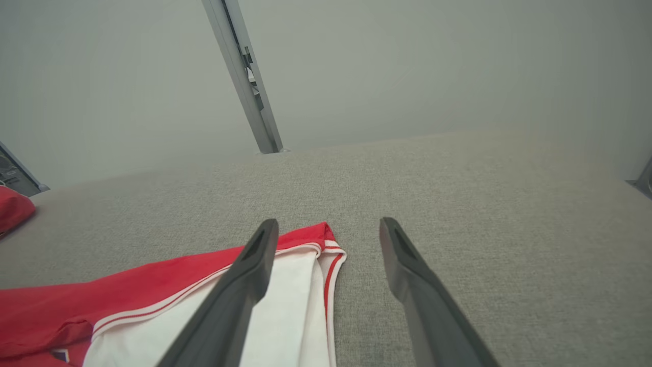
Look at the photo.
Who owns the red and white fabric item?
The photo can't tell me that.
What's the depth of the point at (284,299) in this frame in centimeters? A rough figure will do. Tell me briefly.
It's about 17 centimetres away.
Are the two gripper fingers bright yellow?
No, they are dark grey.
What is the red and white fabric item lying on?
A grey, speckled surface.
